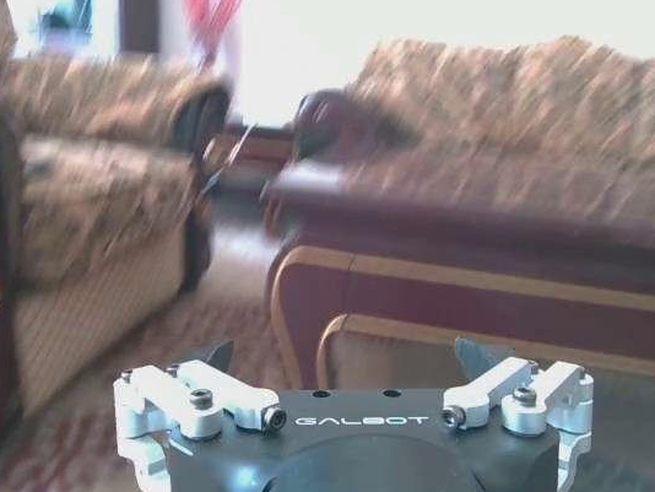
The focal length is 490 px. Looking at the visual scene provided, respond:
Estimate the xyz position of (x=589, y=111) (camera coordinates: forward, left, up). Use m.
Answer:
(2.109, -1.148, 0.592)

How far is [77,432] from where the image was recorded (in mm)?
865

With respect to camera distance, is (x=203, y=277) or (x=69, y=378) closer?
(x=69, y=378)

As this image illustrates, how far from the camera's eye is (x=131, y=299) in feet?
3.634

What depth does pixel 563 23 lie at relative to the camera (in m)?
2.309

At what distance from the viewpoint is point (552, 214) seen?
591 millimetres

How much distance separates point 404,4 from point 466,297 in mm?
2181

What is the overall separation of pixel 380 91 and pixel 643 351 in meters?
1.373

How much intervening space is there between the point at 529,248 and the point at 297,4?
2287mm

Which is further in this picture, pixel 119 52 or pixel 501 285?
pixel 119 52

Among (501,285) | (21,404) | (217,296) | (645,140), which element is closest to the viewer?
(501,285)

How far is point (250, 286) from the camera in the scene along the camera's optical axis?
1.571m

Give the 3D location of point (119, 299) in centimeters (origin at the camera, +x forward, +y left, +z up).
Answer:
(105.1, 45.5, -11.8)

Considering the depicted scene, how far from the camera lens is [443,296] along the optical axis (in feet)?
2.125

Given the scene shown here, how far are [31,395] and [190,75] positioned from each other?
846mm

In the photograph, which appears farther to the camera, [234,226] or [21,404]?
[234,226]

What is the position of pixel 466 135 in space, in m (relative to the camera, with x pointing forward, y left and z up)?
(1.783, -0.515, 0.408)

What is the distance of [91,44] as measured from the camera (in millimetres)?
2284

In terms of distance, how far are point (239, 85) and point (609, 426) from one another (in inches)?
89.93

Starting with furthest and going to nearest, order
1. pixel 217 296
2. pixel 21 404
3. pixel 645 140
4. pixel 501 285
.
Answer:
pixel 645 140
pixel 217 296
pixel 21 404
pixel 501 285

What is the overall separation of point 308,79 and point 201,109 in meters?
1.373

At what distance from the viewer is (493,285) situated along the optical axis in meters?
0.630

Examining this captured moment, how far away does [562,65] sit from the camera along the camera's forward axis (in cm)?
211.4
